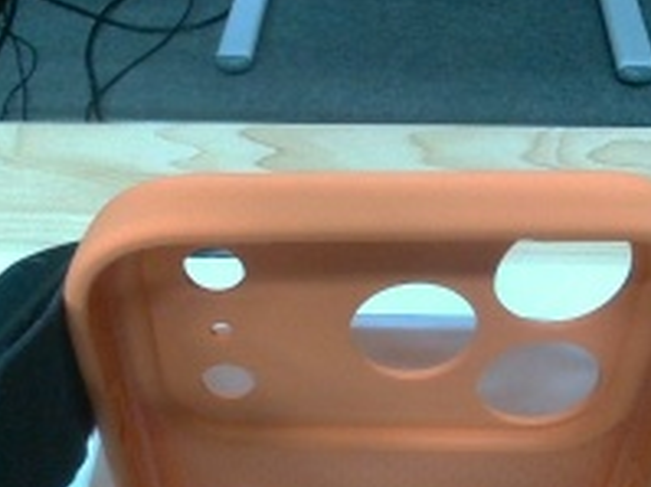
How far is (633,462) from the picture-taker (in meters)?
0.09

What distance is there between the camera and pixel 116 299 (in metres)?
0.08

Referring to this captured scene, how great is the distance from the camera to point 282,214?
0.242 ft

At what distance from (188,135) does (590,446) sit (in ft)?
0.90

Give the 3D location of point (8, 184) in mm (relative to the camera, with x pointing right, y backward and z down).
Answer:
(-143, -317, -27)

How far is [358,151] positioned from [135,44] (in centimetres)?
122.5

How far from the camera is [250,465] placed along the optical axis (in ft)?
0.32

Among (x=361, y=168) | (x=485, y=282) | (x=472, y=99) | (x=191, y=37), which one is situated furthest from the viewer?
(x=191, y=37)

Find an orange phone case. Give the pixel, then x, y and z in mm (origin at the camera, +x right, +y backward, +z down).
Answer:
[404,429], at (10, -92, 24)

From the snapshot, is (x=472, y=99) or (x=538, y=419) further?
(x=472, y=99)

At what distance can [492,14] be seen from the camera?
145.7 cm

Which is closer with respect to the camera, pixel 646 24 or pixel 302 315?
pixel 302 315

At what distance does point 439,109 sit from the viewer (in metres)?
1.29

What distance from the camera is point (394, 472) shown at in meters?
0.10

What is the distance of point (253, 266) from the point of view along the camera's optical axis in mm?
81

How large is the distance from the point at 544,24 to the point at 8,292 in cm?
150.1

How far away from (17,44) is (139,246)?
1541 millimetres

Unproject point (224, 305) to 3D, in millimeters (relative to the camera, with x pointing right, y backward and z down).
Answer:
(-12, -84, 7)
